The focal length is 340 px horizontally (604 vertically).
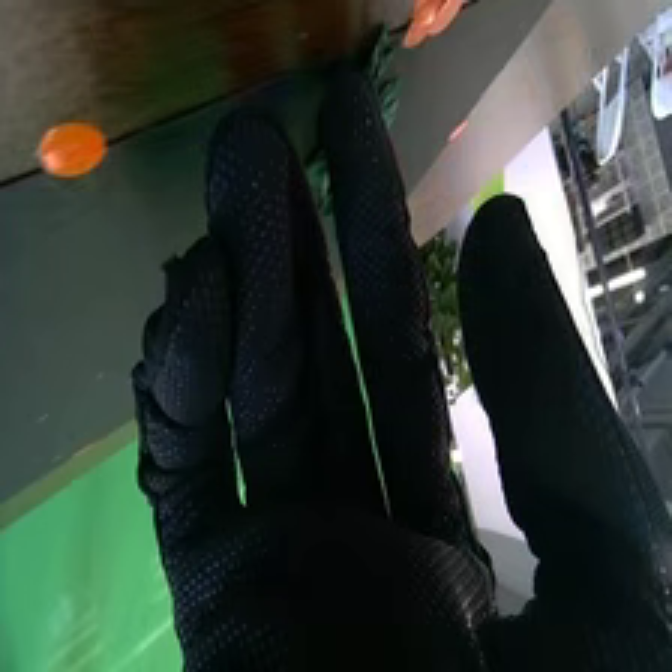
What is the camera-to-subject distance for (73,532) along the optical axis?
107.0 centimetres

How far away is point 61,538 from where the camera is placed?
1056 mm

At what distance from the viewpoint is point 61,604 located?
103.8 centimetres

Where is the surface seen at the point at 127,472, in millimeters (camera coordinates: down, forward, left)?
(266, 1145, 721)

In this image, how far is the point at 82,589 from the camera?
1062mm

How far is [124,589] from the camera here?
1.105 meters

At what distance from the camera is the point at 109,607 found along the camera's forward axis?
1084 millimetres

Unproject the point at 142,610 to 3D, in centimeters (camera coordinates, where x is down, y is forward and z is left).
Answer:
(51.9, 111.8, 65.5)

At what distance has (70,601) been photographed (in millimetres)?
1046

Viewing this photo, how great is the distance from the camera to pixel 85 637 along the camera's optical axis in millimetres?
1052

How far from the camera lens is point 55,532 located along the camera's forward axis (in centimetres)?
105.2

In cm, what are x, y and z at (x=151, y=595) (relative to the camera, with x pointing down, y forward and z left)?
(49.7, 113.2, 63.2)
